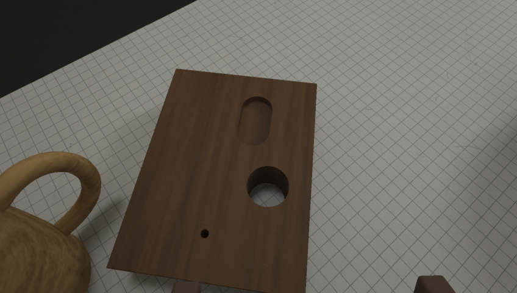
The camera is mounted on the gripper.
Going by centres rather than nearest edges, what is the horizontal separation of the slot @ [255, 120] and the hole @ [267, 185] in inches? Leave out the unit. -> 2
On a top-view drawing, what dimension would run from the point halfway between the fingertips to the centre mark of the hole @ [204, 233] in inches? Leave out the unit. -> 2
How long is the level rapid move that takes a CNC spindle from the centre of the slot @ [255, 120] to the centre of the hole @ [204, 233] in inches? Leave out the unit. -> 3
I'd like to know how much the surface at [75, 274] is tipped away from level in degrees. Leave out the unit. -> 83
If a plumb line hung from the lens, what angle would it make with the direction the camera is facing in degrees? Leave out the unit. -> 26
